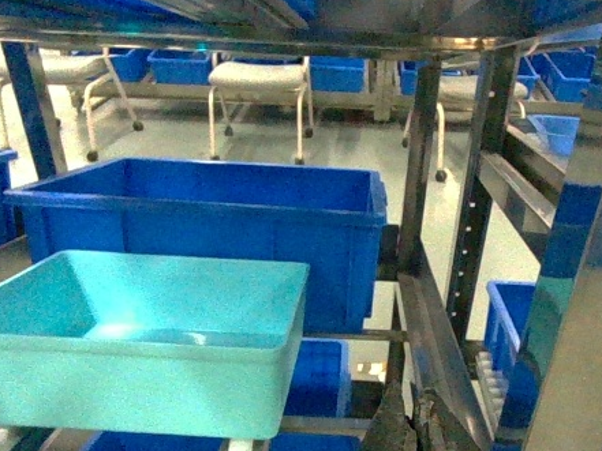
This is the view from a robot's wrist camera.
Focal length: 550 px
[INFO] nearer the camera, the spot at (x=198, y=187) or the spot at (x=561, y=267): spot at (x=561, y=267)
[INFO] the spot at (x=359, y=260) depth from viewpoint (metres): 0.711
[INFO] straight-line distance the spot at (x=113, y=335) to the spot at (x=333, y=378) (metres): 0.582
[INFO] the spot at (x=561, y=267) ↔ the spot at (x=359, y=260) distance (metres): 0.499
[INFO] proximity winner the spot at (x=198, y=383) vs the spot at (x=333, y=378): spot at (x=198, y=383)
